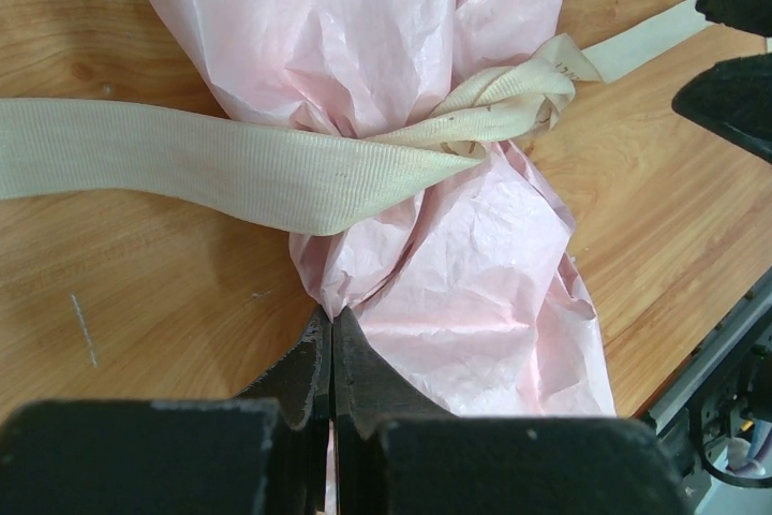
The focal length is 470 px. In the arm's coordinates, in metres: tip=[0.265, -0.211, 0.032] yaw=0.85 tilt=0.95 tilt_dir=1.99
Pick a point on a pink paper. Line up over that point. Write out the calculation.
Pink paper: pixel (450, 270)
Spot straight below the gripper: (298, 305)
Offset right in the image: about 0.026 m
Offset up in the image: about 0.016 m
Image right, in the arm's axes = (cos(yaw), sin(yaw)) = (cos(0.85), sin(0.85)) = (0.660, 0.751)
Image up, in the arm's axes = (-sin(yaw), cos(yaw)) = (-0.751, 0.660)
Move = offset right * image right + offset up * image up = 0.026 * (0.660, 0.751) + 0.016 * (-0.751, 0.660) = (0.005, 0.030) m
Goal = tip + move = (0.265, -0.211) + (0.005, 0.030) = (0.270, -0.181) m
Length of the move = sqrt(0.005^2 + 0.030^2) = 0.030 m
Lined up before moving (within 0.02 m)? 0.030 >= 0.02, so no
